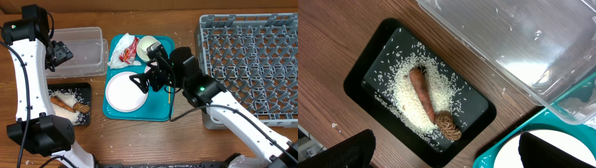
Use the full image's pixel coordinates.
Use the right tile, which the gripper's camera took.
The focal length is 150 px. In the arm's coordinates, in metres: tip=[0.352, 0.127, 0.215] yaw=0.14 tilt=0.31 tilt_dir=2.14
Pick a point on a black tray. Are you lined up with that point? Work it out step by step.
Black tray: at (368, 70)
Going straight down, the gripper lands at: (461, 82)
Gap right in the image ≈ -0.205 m
Gap up in the image ≈ 0.022 m
Image right, in the arm's axes = (cos(yaw), sin(yaw)) = (cos(0.14), sin(0.14)) = (0.990, 0.140)
Image up, in the arm's axes = (-sin(yaw), cos(yaw)) = (-0.140, 0.990)
Move = gap right * image right + gap up * image up = -0.205 * (0.990, 0.140) + 0.022 * (-0.140, 0.990) = (-0.206, -0.007) m
Target = tip + move = (0.352, 0.127) + (-0.206, -0.007) = (0.146, 0.120) m
Distance to move = sqrt((-0.206)^2 + (-0.007)^2) = 0.206 m
Lined up (within 0.02 m)? 0.206 >= 0.02, so no
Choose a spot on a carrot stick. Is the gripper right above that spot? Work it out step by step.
Carrot stick: at (422, 95)
Going straight down, the gripper lands at: (461, 82)
Gap right in the image ≈ -0.075 m
Gap up in the image ≈ -0.024 m
Image right, in the arm's axes = (cos(yaw), sin(yaw)) = (cos(0.14), sin(0.14)) = (0.990, 0.140)
Image up, in the arm's axes = (-sin(yaw), cos(yaw)) = (-0.140, 0.990)
Move = gap right * image right + gap up * image up = -0.075 * (0.990, 0.140) + (-0.024) * (-0.140, 0.990) = (-0.071, -0.034) m
Target = tip + move = (0.352, 0.127) + (-0.071, -0.034) = (0.281, 0.093) m
Distance to move = sqrt((-0.071)^2 + (-0.034)^2) = 0.079 m
Lined up (within 0.02 m)? 0.079 >= 0.02, so no
